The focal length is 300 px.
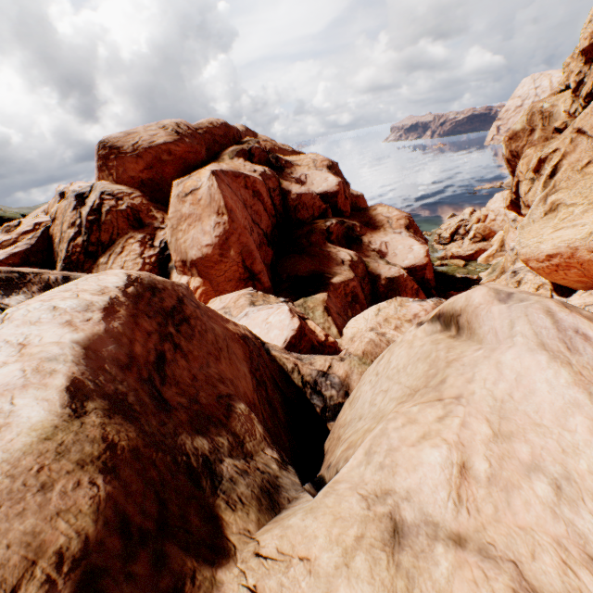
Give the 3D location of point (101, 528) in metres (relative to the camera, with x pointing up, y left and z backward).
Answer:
(-0.67, 0.56, -0.85)

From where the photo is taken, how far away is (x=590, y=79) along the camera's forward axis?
24.6 m

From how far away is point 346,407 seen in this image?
3068 millimetres

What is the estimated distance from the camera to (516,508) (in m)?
1.03

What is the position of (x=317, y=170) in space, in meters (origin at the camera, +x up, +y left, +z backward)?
(19.25, -3.20, -45.47)

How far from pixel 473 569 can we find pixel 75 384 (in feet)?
5.24

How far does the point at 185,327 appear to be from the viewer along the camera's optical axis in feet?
8.32

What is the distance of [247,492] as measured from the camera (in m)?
1.41

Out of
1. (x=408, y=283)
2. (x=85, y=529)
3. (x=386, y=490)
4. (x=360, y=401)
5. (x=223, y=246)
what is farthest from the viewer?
(x=408, y=283)

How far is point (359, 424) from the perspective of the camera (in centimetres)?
212

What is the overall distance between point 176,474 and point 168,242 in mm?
31884

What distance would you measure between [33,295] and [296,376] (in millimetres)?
3233

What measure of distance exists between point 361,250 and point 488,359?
37514mm

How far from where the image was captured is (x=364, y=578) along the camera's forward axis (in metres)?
0.94

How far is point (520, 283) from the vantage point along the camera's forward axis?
28.8 meters

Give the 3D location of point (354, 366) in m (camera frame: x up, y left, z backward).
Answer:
(-1.07, -0.88, -4.52)

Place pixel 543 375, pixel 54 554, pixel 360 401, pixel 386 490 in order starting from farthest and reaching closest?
pixel 360 401
pixel 543 375
pixel 386 490
pixel 54 554

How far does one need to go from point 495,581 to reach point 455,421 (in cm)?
55

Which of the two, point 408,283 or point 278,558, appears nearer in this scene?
point 278,558

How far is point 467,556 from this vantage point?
3.14ft

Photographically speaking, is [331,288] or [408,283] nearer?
[331,288]

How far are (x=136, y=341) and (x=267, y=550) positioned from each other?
4.51ft

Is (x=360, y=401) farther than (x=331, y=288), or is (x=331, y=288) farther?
(x=331, y=288)
